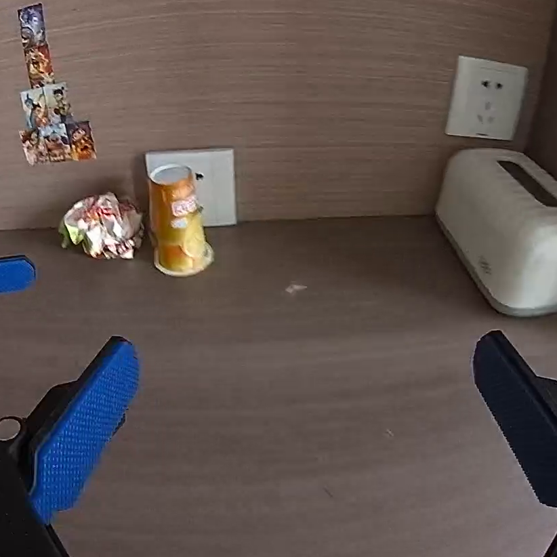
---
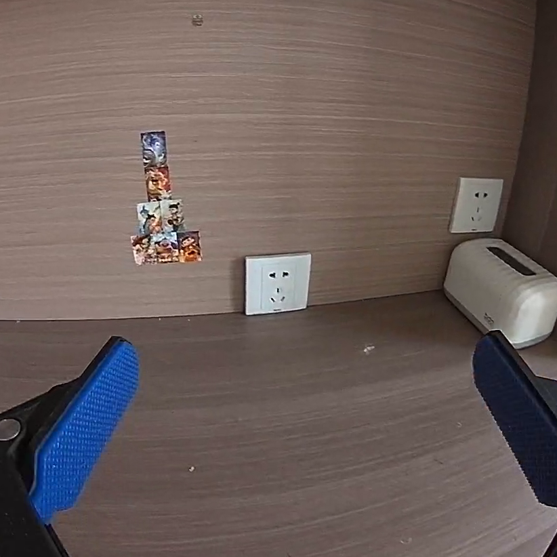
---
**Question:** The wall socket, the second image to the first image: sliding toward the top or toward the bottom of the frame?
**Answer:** toward the top

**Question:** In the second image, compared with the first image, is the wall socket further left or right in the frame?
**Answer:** left

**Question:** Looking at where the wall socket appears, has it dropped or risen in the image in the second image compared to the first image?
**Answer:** dropped

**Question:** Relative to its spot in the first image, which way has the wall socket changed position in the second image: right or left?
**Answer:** left

